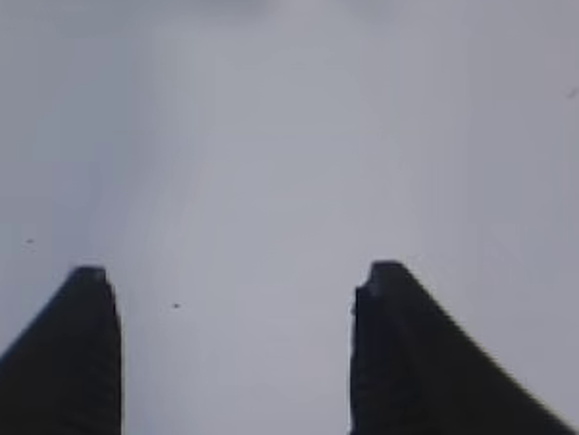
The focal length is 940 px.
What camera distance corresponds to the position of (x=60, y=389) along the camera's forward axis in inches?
3.47

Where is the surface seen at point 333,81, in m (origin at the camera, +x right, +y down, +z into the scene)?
(0.013, -0.039, 0.272)

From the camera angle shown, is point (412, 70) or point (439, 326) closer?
point (439, 326)

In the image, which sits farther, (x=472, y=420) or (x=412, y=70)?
(x=412, y=70)

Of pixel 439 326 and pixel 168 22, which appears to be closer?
pixel 439 326

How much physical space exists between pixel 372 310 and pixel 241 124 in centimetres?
17.2

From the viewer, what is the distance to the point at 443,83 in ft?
0.899

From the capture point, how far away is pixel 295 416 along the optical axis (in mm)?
296

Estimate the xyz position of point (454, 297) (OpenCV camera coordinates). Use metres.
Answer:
(0.049, 0.023, 0.289)

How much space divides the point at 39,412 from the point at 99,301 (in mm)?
22

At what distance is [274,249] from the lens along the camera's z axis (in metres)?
0.283

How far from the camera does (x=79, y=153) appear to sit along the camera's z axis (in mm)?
274

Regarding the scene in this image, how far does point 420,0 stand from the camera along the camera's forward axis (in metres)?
0.268

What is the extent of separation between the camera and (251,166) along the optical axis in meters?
0.277

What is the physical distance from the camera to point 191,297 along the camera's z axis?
0.286 m

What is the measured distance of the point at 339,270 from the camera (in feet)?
0.937

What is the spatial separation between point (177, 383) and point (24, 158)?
0.268ft

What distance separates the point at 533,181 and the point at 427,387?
0.664 ft

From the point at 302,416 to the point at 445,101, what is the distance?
10.4cm

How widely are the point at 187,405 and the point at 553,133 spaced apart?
135 millimetres

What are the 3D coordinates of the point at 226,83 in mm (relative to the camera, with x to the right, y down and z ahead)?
(-18, -39, 271)
